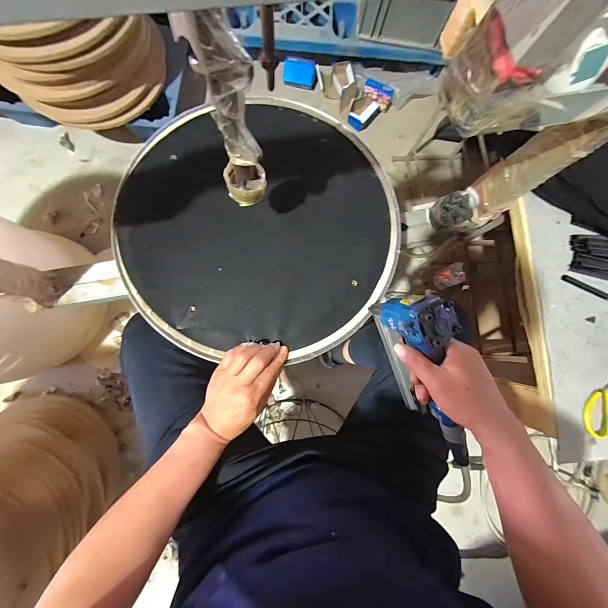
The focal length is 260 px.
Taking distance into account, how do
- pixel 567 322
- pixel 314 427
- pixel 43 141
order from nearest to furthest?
pixel 567 322
pixel 314 427
pixel 43 141

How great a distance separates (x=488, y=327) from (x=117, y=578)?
3.557ft

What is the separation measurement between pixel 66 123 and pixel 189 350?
991 mm

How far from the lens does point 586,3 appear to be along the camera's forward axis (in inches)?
7.00

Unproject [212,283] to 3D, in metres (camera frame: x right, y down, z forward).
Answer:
(-0.151, -0.034, 0.431)

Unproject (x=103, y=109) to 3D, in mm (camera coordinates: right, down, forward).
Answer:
(-681, -660, 891)

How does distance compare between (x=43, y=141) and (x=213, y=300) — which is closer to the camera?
(x=213, y=300)

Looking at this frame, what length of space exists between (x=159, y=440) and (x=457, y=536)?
1.039 meters

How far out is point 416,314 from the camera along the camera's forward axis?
11.43 inches

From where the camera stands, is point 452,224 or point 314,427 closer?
point 452,224

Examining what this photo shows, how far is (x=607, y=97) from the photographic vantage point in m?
0.272

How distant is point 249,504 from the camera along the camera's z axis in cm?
35.9

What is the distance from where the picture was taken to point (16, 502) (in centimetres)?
69.3

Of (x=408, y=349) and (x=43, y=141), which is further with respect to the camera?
(x=43, y=141)

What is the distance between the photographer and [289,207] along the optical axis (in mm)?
460

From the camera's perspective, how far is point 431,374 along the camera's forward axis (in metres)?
0.305

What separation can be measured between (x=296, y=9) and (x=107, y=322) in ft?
4.684

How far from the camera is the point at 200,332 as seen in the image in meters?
0.420

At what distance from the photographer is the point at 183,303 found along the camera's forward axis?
1.377 feet

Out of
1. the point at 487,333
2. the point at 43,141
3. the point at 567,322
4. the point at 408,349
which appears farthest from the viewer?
the point at 43,141

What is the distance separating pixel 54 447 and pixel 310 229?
1.074 metres

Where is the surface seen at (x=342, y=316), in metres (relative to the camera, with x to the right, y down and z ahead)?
(0.065, 0.022, 0.439)

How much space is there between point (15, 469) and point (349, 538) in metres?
0.996
